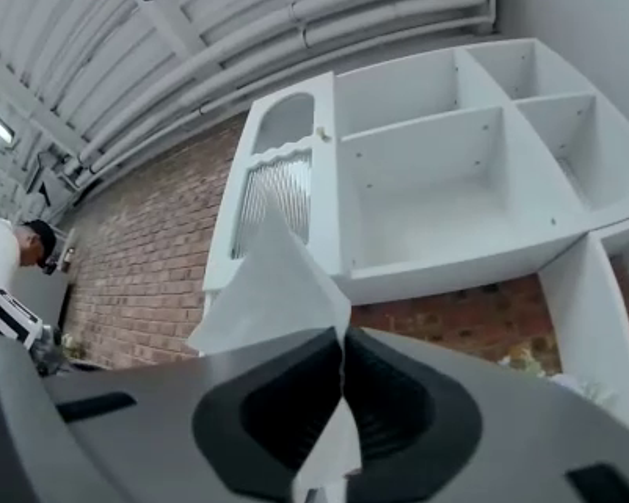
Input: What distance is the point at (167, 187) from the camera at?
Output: Roughly 1.377 m from the viewpoint.
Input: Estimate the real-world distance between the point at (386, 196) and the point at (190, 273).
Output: I'd say 0.845 m.
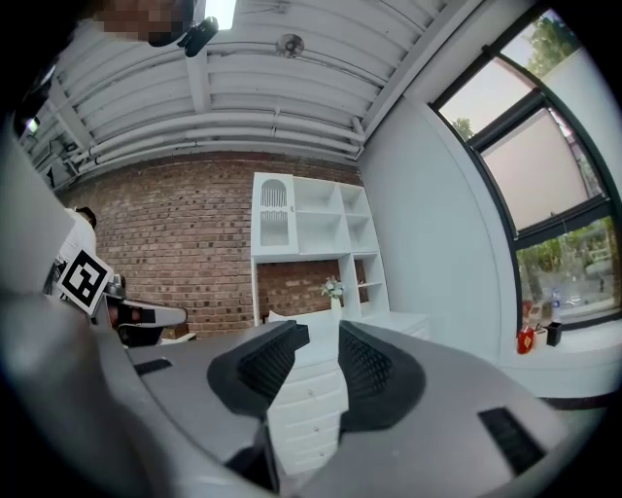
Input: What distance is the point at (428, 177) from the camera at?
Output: Roughly 0.943 m from the viewpoint.
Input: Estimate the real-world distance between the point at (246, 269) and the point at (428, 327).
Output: I'd say 1.360 m.
